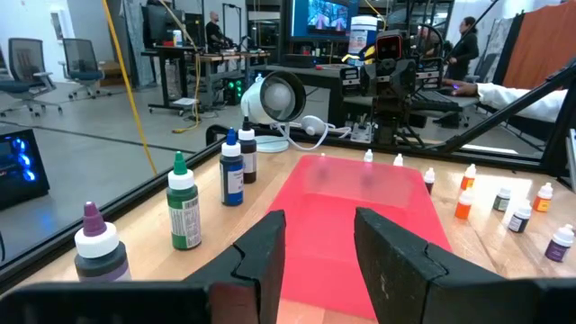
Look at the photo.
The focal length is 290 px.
**Question:** Relative to the green-capped bottle near 183,189, is steering to the right a move away from or toward it?
(a) away from (b) toward
**Answer:** a

**Question:** If I pad the canvas so the green-capped bottle near 183,189 ends up centred, which side needs no padding, left or right?
(a) left (b) right
**Answer:** b

